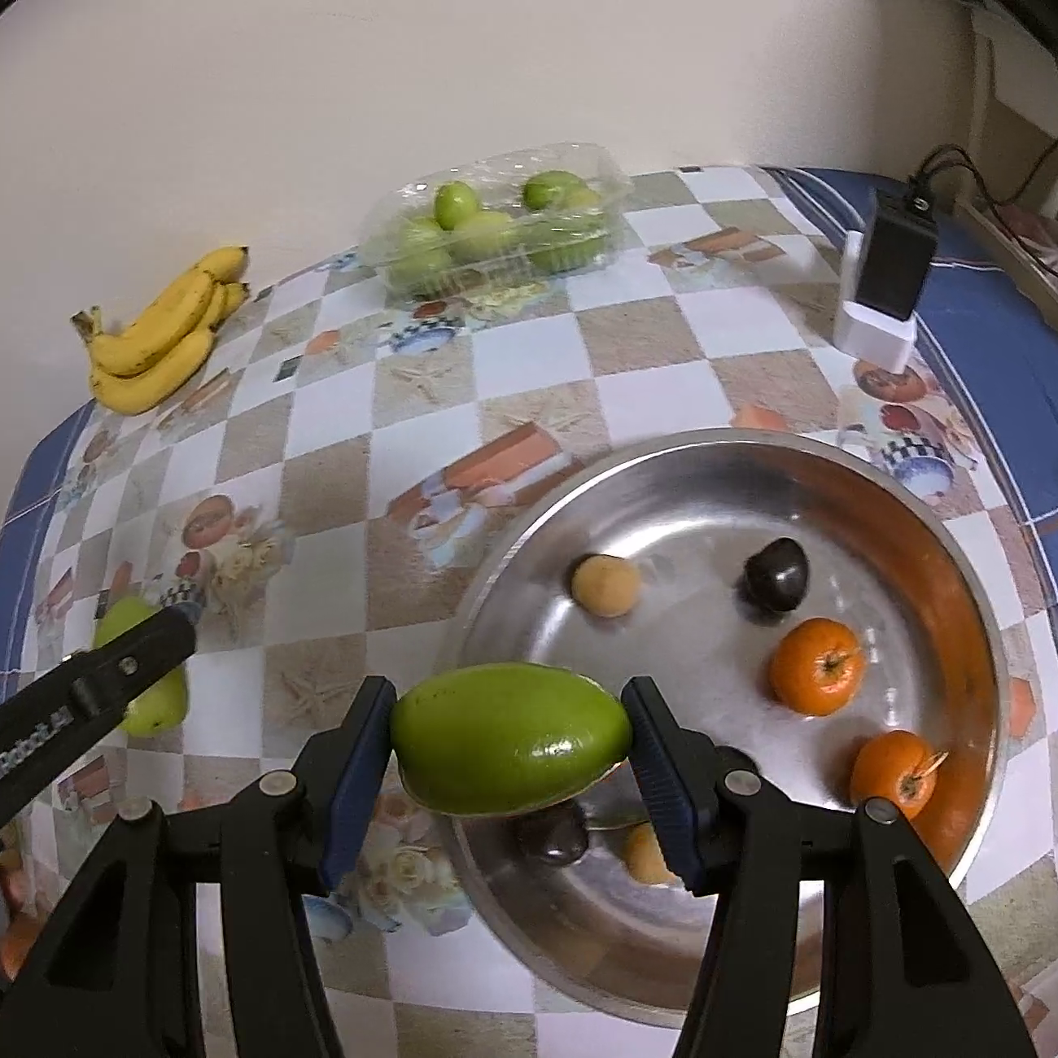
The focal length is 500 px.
If you ran np.fliplr on the photo, which side would the dark fruit at (777, 574) appear on, right or left?
left
If a cover slid in from the right edge of the image, would the tan round fruit at (606, 584) be hidden before or after the dark fruit at (777, 574)?
after
